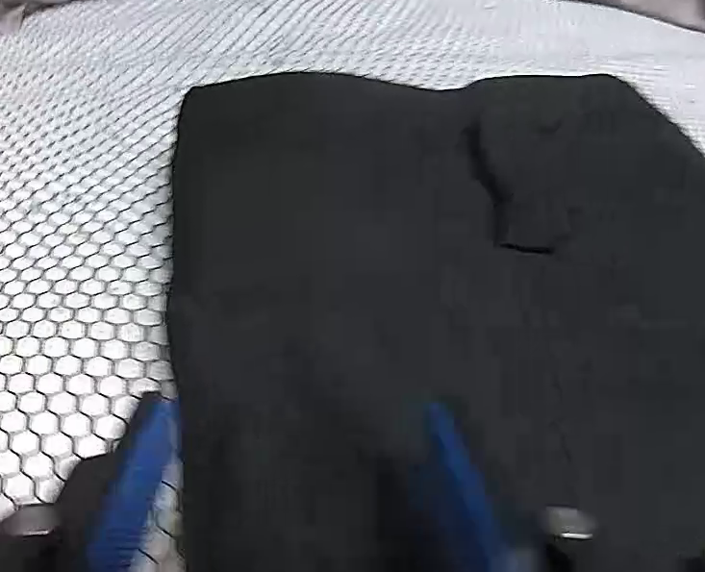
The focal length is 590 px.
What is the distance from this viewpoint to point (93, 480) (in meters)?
0.086

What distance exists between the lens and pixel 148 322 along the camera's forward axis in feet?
0.796

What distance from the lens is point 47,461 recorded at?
0.614 feet

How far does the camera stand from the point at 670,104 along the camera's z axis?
513mm

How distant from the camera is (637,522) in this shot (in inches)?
7.07
